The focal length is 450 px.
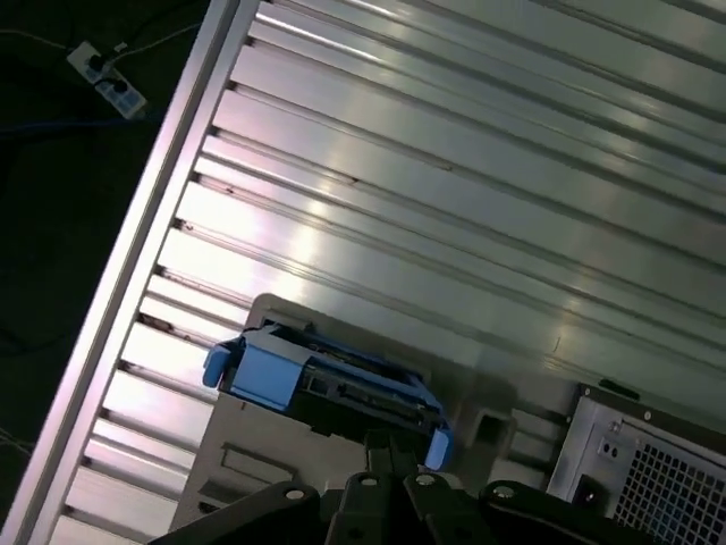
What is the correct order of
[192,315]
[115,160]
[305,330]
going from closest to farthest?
[305,330] → [192,315] → [115,160]

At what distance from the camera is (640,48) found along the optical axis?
0.370 m

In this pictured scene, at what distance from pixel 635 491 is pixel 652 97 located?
30.6 centimetres

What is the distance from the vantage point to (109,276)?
35.5 cm

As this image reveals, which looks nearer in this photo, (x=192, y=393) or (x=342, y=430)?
(x=342, y=430)

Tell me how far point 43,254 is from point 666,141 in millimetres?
1361

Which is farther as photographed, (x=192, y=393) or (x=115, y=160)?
(x=115, y=160)

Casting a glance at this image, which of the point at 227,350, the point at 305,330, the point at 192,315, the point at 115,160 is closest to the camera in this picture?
the point at 227,350

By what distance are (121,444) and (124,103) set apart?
1.099 m

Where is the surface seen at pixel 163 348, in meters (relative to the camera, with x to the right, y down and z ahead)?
(-0.155, 0.056, 0.354)

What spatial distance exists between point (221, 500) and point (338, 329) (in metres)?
0.149

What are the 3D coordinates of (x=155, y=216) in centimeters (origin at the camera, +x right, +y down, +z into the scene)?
(-16.3, -4.9, 35.8)

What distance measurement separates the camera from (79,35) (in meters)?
1.184

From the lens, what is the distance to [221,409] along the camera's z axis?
344mm

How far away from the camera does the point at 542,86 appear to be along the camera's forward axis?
1.210ft

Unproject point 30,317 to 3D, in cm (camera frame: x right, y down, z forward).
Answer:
(-87.3, 10.5, 117.7)

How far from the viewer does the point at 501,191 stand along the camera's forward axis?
1.204 feet

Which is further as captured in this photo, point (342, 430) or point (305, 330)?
point (305, 330)

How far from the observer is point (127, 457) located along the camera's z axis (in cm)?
35.1

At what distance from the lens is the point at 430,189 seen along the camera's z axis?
364mm

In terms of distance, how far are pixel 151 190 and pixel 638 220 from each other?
15.56 inches

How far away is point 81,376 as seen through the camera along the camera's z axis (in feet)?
1.152

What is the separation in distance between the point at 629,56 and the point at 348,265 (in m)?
0.291
